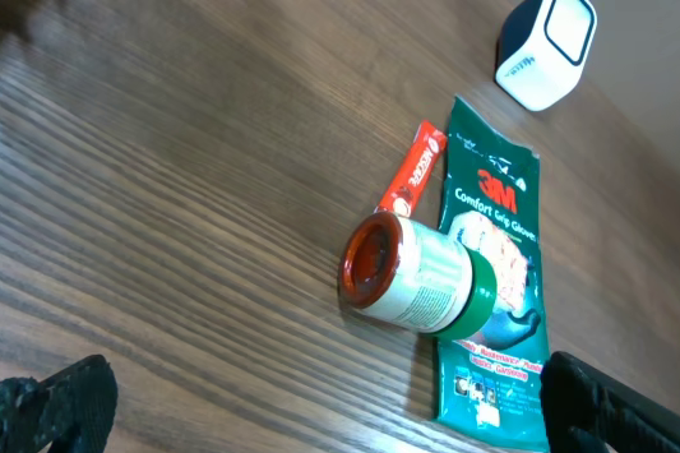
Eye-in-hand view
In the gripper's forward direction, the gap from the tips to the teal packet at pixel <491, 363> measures 172 mm.
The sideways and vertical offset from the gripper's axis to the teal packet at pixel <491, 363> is 125 mm to the right and 161 mm down.
